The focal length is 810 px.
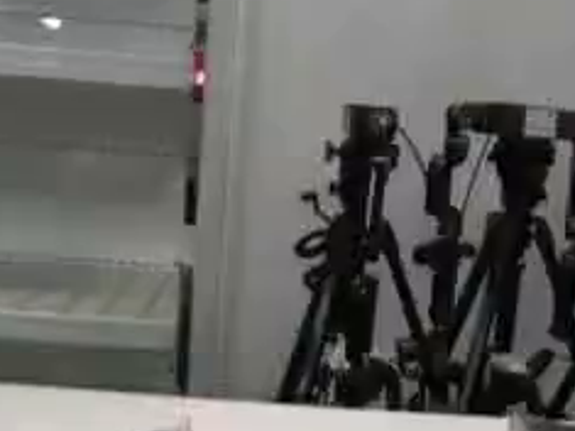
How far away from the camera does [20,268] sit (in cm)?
144.0

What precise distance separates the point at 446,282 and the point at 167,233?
1.742 feet

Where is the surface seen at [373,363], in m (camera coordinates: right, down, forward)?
(0.130, 0.222, 1.200)

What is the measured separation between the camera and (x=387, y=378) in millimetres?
1225

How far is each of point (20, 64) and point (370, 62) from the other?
0.754 meters

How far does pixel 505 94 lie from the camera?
1.673 meters

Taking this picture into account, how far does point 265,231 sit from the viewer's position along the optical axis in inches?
64.77

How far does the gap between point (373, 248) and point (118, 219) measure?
1.799 ft

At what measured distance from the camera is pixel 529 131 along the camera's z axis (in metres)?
1.276

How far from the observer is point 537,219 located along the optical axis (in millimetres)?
1306

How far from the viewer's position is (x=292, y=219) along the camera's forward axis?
5.407ft

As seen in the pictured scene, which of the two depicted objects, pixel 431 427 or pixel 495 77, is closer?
pixel 431 427

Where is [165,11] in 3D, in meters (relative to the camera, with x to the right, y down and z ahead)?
(-0.217, -0.365, 1.504)

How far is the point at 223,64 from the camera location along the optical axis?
1.550 meters

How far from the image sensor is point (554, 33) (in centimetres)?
166.5

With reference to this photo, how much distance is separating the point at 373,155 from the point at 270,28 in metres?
0.580

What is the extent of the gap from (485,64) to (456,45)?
0.241 ft

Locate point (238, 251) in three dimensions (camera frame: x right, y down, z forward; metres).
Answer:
(-0.095, 0.073, 1.642)

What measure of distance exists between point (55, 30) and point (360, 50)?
58.0 cm

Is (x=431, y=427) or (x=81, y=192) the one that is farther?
(x=81, y=192)
